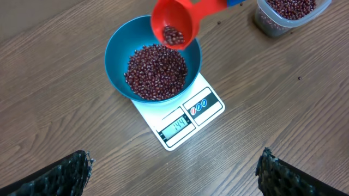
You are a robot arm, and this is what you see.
Operator: For alignment with the scale located at (x=188, y=122), what lateral step should the arm take? Reply in plain English.
Robot: The left-right offset of the scale located at (x=188, y=122) with respect to the end effector is 2.7 cm to the right.
Operator: What's the approach distance from the fingertips to the scale located at (x=188, y=122)? Reply in plain English.
Robot: Ignoring sideways offset, the scale located at (x=188, y=122) is ahead of the fingertips along the approach axis by 23.1 cm.
